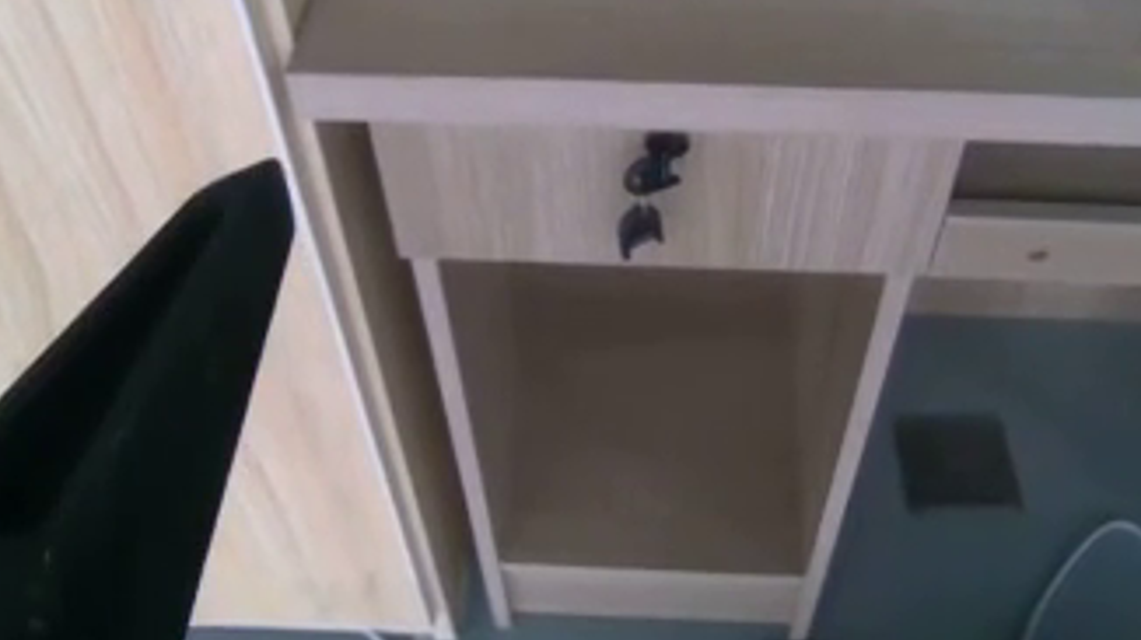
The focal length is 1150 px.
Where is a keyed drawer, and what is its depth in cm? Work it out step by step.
Location: (806, 204)
Opposite edges: (388, 189), (944, 207)
Size in the image = sqrt((944 - 388)^2 + (207 - 189)^2) = 556 px
Real size ≈ 28.6 cm
Depth = focal length * real size / size in the image = 1150 * 28.6 / 556 = 59.2 cm
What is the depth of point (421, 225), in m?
0.61
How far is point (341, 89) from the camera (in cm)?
52.3
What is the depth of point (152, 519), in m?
0.10
